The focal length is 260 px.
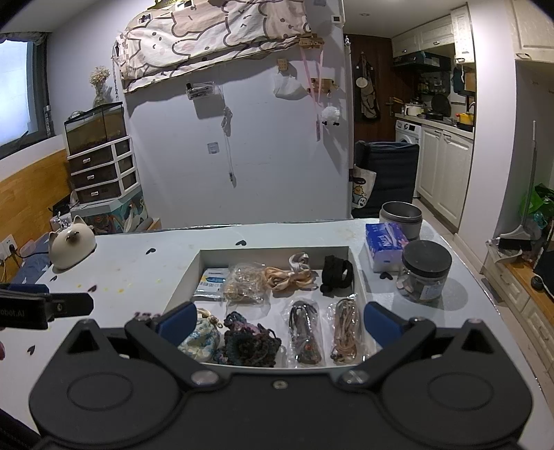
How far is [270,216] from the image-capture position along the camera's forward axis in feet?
4.628

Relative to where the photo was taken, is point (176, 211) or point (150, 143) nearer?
point (150, 143)

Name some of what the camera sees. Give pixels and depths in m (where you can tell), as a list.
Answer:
- metal tin [402, 215]
- black-lidded jar [426, 272]: 0.387 m
- tissue pack [386, 246]: 0.493 m
- black band [338, 273]
- peach ribbon [287, 277]: 0.485 m
- floral pouch [203, 341]: 0.346 m

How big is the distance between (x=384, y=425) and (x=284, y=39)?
1286 mm

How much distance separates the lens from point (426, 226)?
2.126 feet

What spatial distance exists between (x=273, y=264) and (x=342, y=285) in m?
0.157

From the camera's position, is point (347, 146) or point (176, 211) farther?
point (176, 211)

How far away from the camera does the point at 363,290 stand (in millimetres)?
400

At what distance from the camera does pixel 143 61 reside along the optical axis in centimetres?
92.3

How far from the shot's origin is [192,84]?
1036mm

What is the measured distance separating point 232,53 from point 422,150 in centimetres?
219.4

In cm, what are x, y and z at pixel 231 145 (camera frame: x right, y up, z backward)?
(-25.6, 48.1, -122.3)

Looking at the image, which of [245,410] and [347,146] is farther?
[347,146]

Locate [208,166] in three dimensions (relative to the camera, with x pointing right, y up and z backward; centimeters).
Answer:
(-38.9, 39.1, -128.2)

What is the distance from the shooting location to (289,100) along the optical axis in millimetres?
1097

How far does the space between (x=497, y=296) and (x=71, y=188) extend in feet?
9.676

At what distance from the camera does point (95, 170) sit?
3.392 feet

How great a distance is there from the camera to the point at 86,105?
1.042 m
